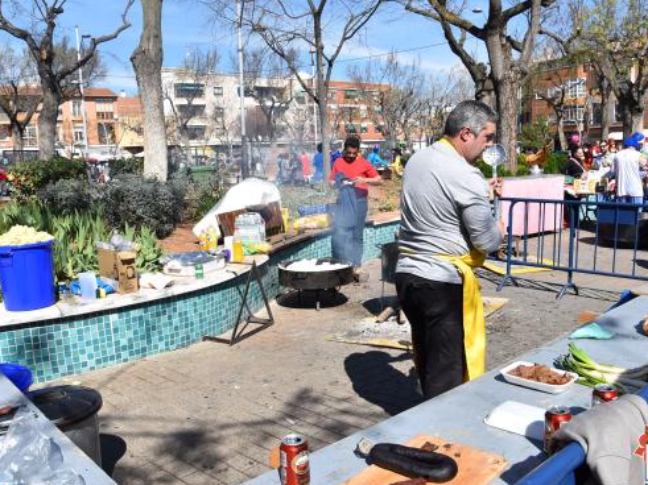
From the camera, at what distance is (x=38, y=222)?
756 cm

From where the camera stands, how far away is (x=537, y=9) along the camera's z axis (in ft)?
41.9

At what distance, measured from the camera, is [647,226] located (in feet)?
38.0

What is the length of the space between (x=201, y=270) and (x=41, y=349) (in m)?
1.78

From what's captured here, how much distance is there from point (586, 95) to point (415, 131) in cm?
1849

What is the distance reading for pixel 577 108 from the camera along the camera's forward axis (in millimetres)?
70975

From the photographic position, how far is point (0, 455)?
244cm

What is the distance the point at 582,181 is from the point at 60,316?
12288mm

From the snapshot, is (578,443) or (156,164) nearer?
(578,443)

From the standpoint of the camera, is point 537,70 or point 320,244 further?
point 537,70

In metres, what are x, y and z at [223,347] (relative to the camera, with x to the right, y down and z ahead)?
(-1.03, 1.08, 6.69)

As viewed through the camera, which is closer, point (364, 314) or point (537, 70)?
point (364, 314)

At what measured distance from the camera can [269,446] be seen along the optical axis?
4442mm

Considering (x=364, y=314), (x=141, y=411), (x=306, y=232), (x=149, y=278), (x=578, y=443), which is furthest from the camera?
(x=306, y=232)

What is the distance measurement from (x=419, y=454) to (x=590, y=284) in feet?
25.2

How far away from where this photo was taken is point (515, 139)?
554 inches

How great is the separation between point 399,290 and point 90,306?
10.9 feet

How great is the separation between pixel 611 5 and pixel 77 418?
30847 mm

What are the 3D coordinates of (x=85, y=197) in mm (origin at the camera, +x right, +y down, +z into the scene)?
(-3954, -753, 10822)

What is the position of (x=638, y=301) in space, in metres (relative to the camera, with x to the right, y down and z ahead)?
(2.11, 0.39, 4.28)

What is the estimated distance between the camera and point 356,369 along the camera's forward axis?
593 centimetres

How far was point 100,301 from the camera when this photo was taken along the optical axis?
600 cm

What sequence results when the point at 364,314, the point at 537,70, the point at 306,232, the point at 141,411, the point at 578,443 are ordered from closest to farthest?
the point at 578,443
the point at 141,411
the point at 364,314
the point at 306,232
the point at 537,70
